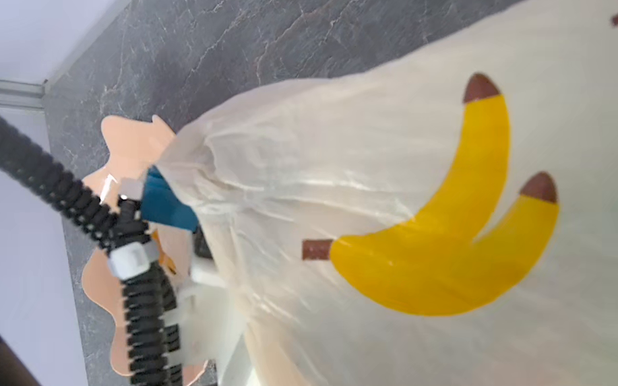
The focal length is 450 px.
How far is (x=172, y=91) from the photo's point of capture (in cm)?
48.1

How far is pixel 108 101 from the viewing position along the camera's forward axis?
0.580 m

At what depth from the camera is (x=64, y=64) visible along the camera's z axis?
68.9 cm

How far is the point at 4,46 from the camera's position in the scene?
640mm

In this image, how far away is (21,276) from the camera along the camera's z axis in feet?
2.317

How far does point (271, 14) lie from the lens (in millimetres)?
382

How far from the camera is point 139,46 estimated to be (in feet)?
1.706

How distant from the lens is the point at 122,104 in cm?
55.4
